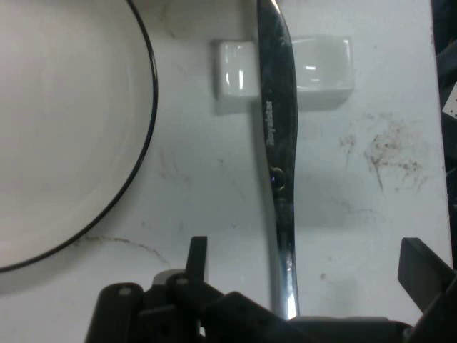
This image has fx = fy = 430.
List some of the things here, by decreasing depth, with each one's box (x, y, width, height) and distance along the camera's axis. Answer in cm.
- white plate: [0, 0, 157, 270], 23.6 cm
- silver butter knife: [257, 0, 42, 319], 22.4 cm

